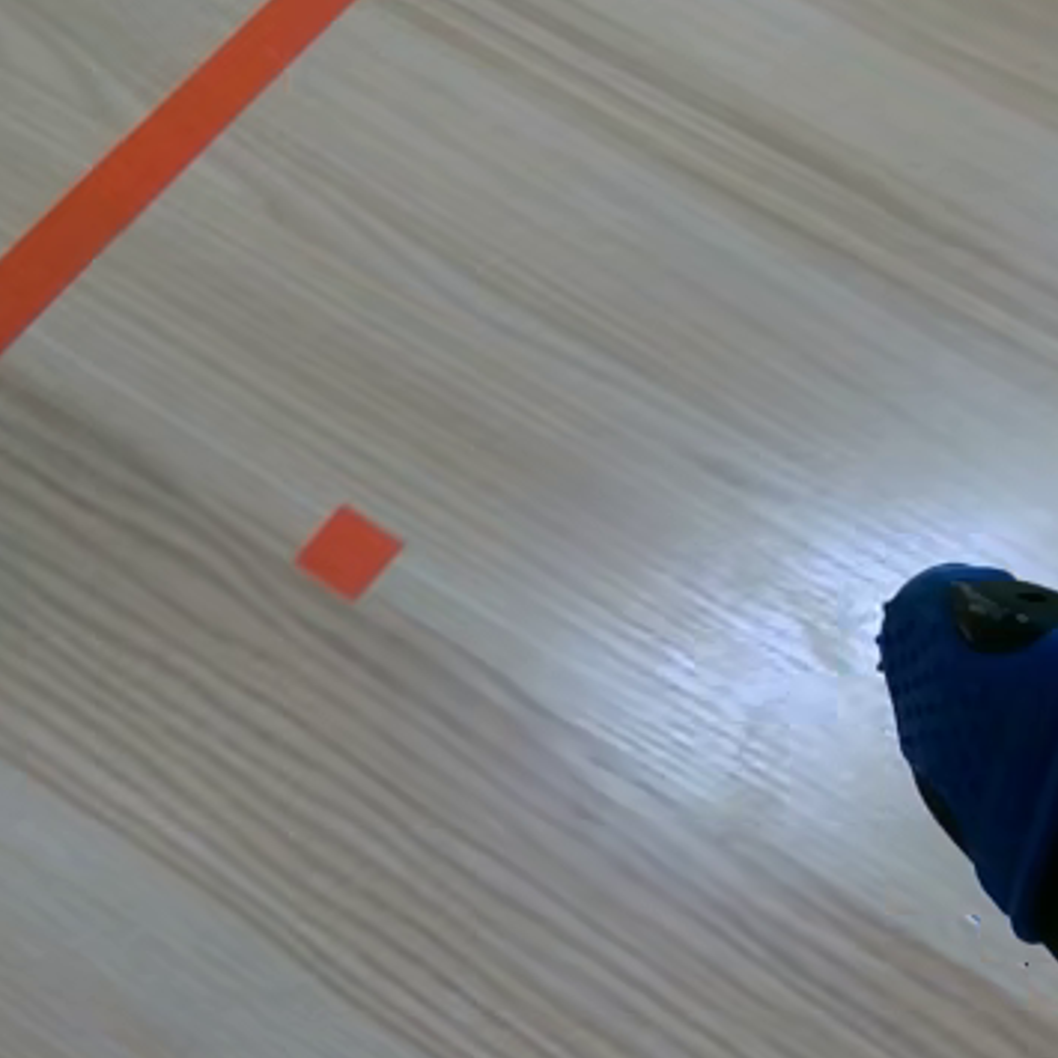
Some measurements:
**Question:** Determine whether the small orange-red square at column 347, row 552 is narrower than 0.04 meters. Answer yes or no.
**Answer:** yes

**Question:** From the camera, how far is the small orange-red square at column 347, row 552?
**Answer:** I'd say 0.298 meters.

